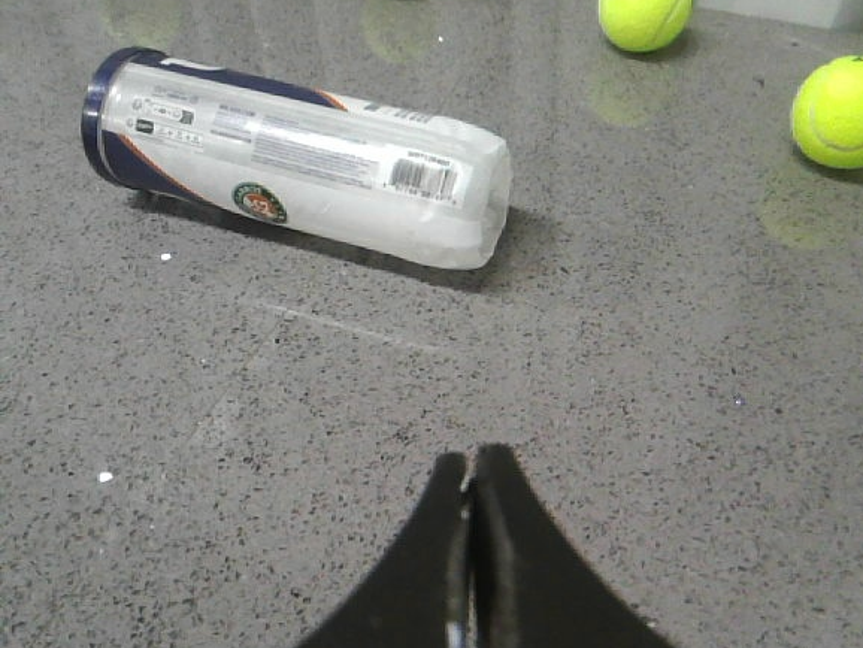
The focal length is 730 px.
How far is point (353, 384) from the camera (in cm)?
33.3
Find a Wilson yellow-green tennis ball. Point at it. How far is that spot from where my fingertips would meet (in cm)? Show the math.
Where the fingertips would meet: pixel (491, 505), depth ≈ 11.7 cm
Wilson yellow-green tennis ball: pixel (854, 108), depth ≈ 42.3 cm
Ahead = object depth - fingertip depth = 42.3 - 11.7 = 30.6 cm
Right of the fingertips ≈ 21.4 cm
Down from the fingertips ≈ -14.3 cm
Distance = √(ahead² + right² + down²) = √(30.6² + 21.4² + (-14.3)²) = 40.0 cm
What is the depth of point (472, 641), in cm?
13.3
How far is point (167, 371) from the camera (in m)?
0.335
